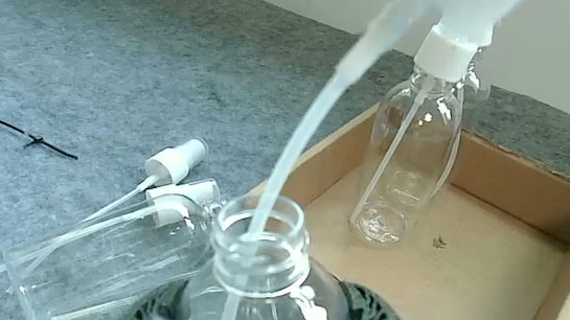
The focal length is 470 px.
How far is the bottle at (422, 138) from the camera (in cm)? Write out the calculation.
True size ≈ 4.3 cm
Edge pixels: (373, 125), (455, 147)
Size in pixels = √((455 − 373)² + (147 − 125)²) = 85 px
Depth = focal length × true size / size in pixels = 470 × 4.3 / 85 = 23.8 cm
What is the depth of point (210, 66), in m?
0.42
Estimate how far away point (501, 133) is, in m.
0.38
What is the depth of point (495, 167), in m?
0.30
